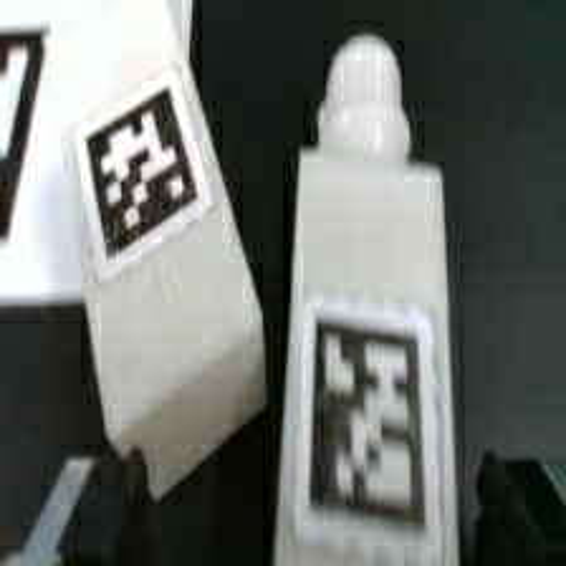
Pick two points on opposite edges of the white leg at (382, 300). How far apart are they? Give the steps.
Physical span ≈ 2.9 cm
Edges: (291, 300), (445, 300)
Span in the image = 445 - 291 = 154 px
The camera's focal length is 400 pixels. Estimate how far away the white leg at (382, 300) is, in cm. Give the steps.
Depth = focal length × physical span / span in the image = 400 × 2.9 / 154 = 7.5 cm
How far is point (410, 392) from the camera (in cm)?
7.1
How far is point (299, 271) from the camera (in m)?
0.078
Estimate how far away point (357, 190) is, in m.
0.083
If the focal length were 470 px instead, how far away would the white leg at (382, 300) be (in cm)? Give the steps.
Depth = focal length × physical span / span in the image = 470 × 2.9 / 154 = 8.9 cm
